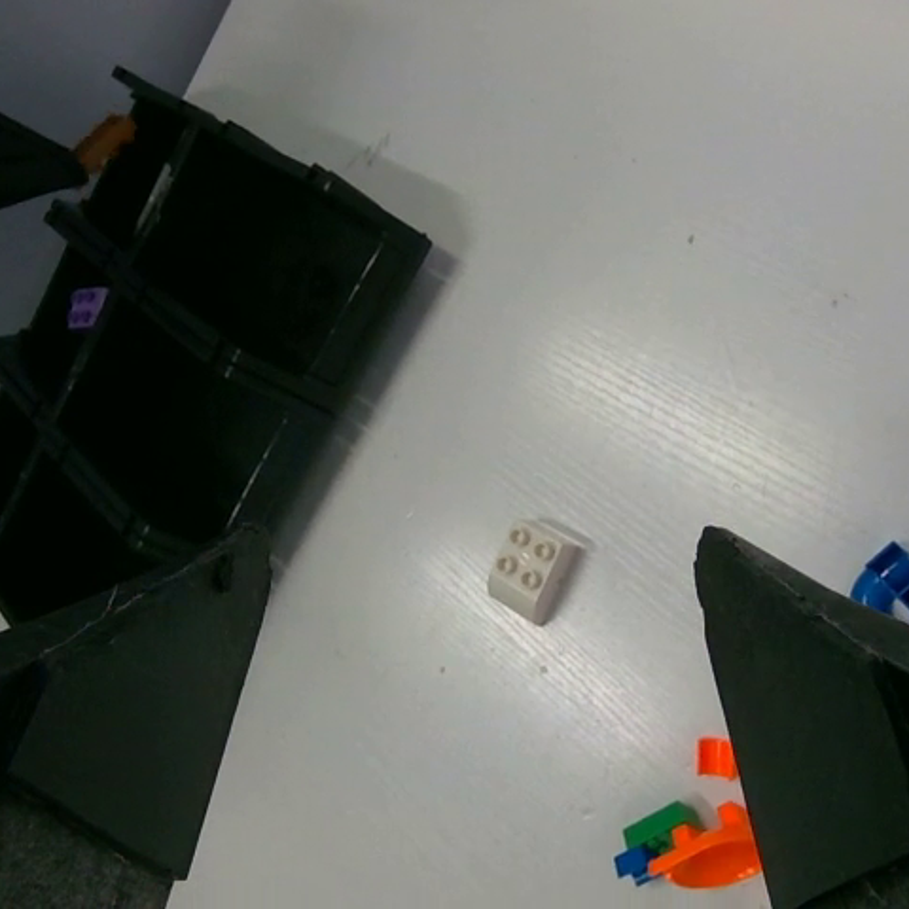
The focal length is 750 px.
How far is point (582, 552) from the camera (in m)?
0.388
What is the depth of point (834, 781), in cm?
8.6
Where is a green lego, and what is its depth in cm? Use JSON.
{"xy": [652, 832], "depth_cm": 33.2}
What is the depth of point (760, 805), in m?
0.111
